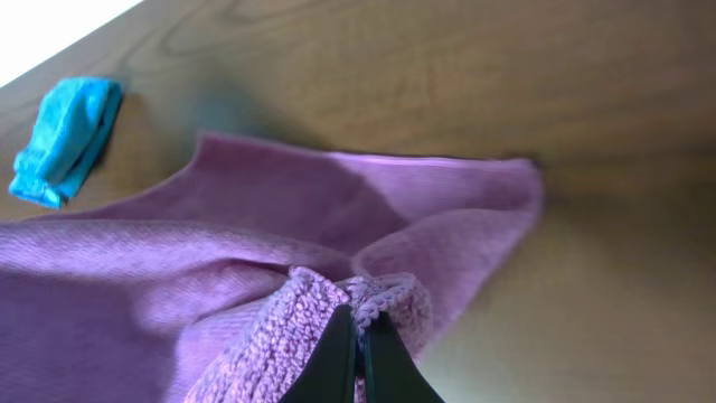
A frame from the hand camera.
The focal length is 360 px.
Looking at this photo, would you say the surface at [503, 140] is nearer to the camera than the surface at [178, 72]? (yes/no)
Yes

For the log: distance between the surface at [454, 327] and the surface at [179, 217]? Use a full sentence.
The distance of the surface at [454, 327] from the surface at [179, 217] is about 24.2 cm.

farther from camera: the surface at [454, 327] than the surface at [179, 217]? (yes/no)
No

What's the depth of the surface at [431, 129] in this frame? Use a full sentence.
The camera sees the surface at [431, 129] at a depth of 24.0 cm.

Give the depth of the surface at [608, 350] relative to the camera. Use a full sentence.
The surface at [608, 350] lies at roughly 16.9 cm from the camera.

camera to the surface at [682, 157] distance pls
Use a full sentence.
Relative to the camera, the surface at [682, 157] sits at a depth of 17.2 cm.

